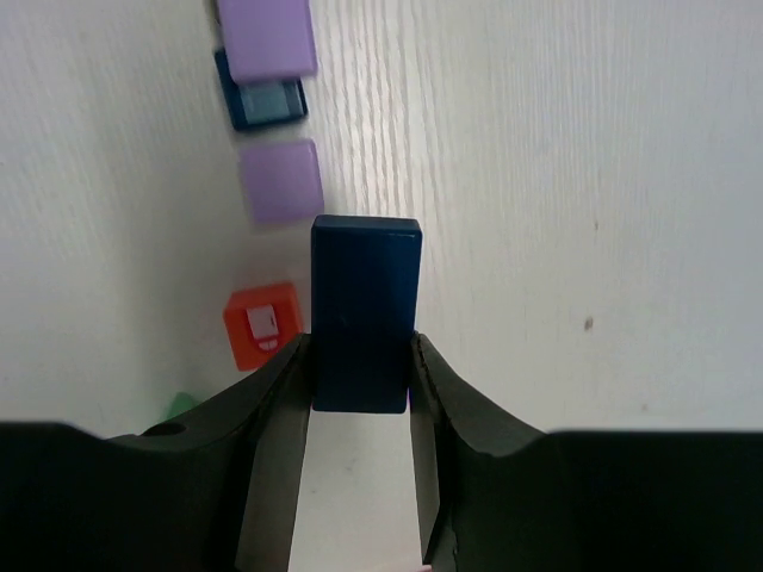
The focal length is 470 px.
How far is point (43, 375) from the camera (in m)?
0.221
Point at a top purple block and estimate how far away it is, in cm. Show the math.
Location: (268, 38)
Endpoints: (224, 43), (313, 33)
Span in pixels = sqrt((313 - 224)^2 + (43 - 33)^2) = 90 px
True span: about 3.0 cm
Depth = focal length * true span / span in pixels = 470 * 3.0 / 90 = 15.7 cm
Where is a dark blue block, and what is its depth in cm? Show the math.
Location: (366, 259)
Endpoints: (312, 312), (413, 316)
Span in pixels = sqrt((413 - 312)^2 + (316 - 312)^2) = 101 px
True span: about 2.9 cm
Depth = focal length * true span / span in pixels = 470 * 2.9 / 101 = 13.5 cm
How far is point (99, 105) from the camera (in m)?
0.193
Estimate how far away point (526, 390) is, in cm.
26.7
